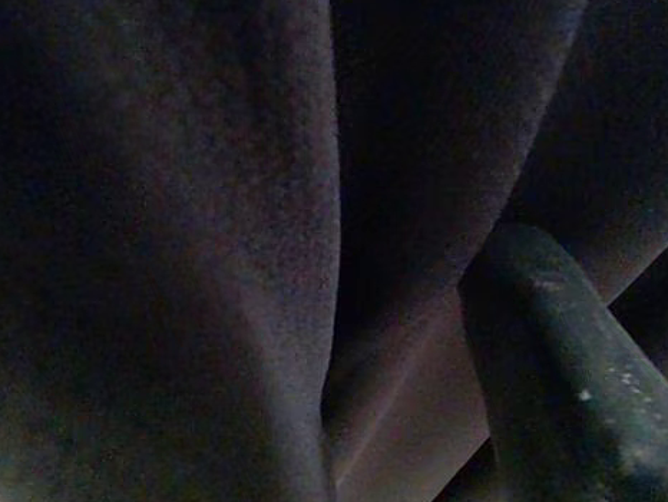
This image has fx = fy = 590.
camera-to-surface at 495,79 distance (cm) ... 6.0
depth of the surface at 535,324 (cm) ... 6.5
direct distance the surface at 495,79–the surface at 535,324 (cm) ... 2.7
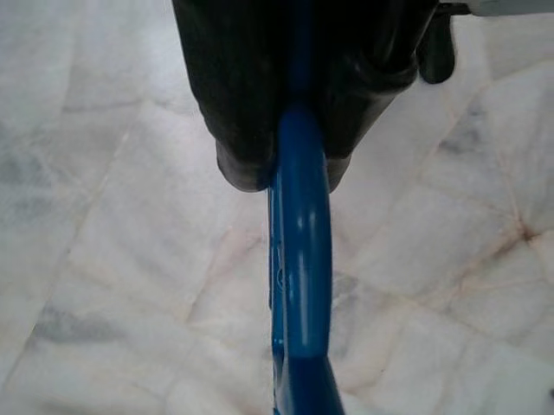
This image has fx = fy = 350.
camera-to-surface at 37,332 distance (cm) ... 67.6
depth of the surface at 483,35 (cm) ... 74.3
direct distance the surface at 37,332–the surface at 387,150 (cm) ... 76.6
